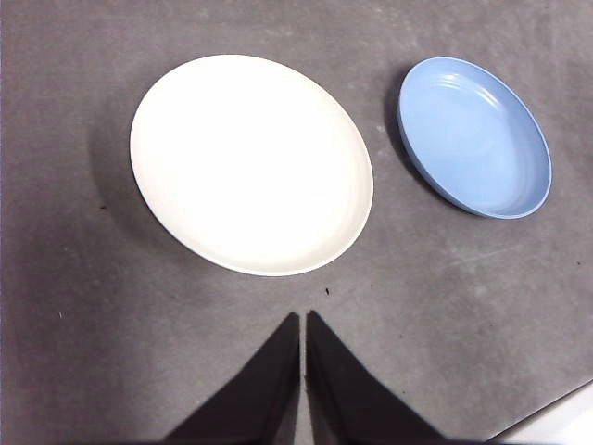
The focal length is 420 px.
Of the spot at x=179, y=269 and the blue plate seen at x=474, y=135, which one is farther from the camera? blue plate seen at x=474, y=135
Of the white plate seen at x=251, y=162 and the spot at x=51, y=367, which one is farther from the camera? white plate seen at x=251, y=162
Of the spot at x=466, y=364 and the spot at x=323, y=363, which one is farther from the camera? spot at x=466, y=364
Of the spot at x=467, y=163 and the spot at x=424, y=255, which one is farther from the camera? spot at x=467, y=163
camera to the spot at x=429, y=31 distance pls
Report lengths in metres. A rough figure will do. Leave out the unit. 0.54
